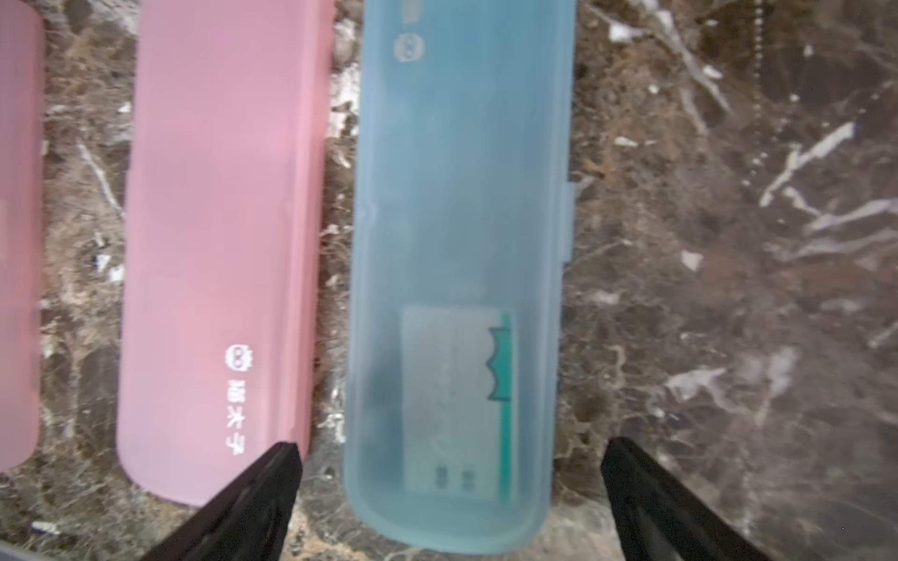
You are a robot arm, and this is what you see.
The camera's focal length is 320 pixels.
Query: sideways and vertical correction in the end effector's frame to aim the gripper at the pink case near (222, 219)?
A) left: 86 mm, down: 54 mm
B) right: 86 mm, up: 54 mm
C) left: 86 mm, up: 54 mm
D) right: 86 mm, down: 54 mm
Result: C)
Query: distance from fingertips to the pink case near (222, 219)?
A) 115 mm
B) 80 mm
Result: A)
